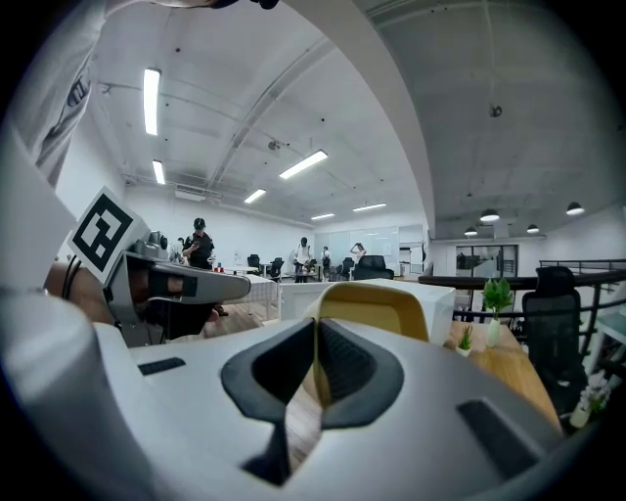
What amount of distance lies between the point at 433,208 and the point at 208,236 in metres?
4.343

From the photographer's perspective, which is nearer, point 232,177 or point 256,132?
point 256,132

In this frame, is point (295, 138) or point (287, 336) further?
point (295, 138)

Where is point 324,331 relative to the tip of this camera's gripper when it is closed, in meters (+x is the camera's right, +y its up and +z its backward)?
(0.013, -0.009, 0.009)

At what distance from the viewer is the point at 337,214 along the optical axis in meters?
6.190

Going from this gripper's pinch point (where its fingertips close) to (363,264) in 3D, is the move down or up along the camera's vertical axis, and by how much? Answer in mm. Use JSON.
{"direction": "down", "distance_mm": 198}

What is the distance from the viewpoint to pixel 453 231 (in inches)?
183.16

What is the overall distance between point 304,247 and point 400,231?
135.98 inches

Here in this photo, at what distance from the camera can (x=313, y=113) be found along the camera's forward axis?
2.071 m

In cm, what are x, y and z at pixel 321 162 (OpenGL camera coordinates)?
(13.1, 213.4, -355.0)

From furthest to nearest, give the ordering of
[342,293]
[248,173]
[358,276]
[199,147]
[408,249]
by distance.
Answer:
1. [408,249]
2. [248,173]
3. [199,147]
4. [358,276]
5. [342,293]

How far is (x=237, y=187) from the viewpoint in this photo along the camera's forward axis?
466.7 centimetres

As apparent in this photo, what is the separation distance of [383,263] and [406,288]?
3.745 feet

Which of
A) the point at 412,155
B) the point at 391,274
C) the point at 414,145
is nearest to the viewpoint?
the point at 414,145

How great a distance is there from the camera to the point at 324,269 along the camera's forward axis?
5.578 m

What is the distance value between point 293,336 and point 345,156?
12.924 ft

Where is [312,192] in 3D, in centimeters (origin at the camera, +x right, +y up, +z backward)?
(-13.9, 196.3, -531.9)

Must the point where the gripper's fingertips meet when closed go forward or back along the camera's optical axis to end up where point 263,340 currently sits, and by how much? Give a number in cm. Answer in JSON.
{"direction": "back", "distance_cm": 3.8}

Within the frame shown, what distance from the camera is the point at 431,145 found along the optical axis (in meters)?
2.184

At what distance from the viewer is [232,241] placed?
16.125ft

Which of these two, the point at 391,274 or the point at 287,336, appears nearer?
the point at 287,336

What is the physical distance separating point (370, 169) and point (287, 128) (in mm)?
2455

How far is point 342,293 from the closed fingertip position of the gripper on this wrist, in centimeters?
5.5

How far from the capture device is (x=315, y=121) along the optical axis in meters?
2.256

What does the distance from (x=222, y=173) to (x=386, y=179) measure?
15.910 ft

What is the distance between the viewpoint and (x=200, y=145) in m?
2.299

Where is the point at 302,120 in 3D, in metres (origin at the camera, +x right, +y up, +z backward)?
(-0.249, 2.282, -2.235)
